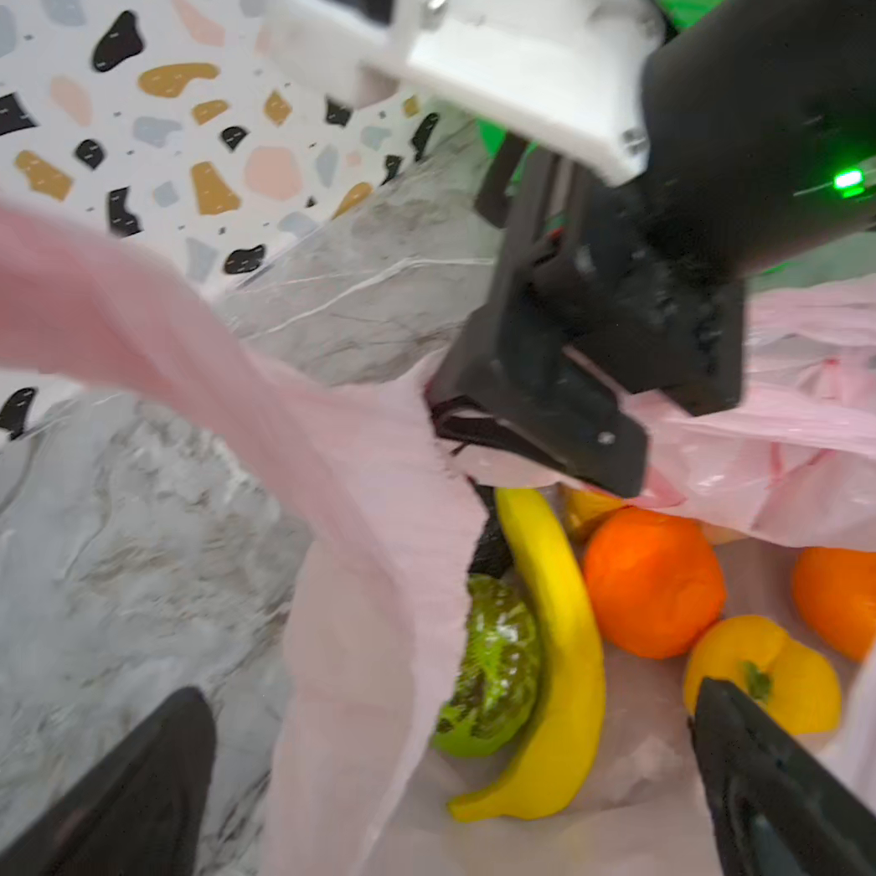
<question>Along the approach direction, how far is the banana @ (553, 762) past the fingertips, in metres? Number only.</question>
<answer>0.104</answer>
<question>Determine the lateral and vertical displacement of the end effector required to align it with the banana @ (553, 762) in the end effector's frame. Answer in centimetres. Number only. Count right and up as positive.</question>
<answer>[4.8, -17.4]</answer>
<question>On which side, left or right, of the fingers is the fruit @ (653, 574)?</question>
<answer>right</answer>
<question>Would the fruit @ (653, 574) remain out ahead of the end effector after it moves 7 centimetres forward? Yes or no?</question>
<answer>Yes</answer>
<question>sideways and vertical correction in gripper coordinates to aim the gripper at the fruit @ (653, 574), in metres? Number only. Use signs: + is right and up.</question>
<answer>[0.102, -0.112]</answer>
